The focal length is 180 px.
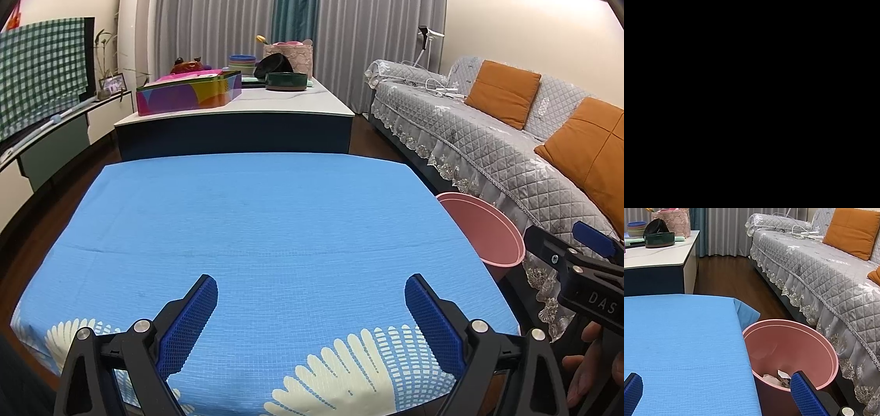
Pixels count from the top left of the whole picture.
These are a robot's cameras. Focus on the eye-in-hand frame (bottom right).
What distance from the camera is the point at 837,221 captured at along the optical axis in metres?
1.282

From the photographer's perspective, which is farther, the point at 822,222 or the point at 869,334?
the point at 822,222

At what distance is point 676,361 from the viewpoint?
0.294 meters

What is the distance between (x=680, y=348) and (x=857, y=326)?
0.505 metres

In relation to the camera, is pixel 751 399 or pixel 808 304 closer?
pixel 751 399

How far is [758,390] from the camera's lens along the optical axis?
344mm

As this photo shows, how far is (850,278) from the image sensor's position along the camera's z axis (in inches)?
22.05

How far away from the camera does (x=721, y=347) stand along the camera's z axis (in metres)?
0.344

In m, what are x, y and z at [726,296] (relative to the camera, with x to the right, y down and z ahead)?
(-0.177, -0.113, 1.283)

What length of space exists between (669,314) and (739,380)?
0.834 ft

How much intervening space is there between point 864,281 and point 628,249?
98.4 cm

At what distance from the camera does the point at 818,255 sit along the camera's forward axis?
805 millimetres

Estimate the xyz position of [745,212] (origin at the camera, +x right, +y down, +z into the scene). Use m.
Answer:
(-0.022, -1.271, 2.092)

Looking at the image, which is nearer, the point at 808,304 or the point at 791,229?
the point at 808,304

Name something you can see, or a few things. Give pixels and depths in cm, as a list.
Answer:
- pink bin [793, 358]: 55.1 cm

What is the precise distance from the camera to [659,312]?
42.2 centimetres

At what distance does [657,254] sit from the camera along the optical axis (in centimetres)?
57.7

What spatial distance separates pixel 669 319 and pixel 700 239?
6.517 feet
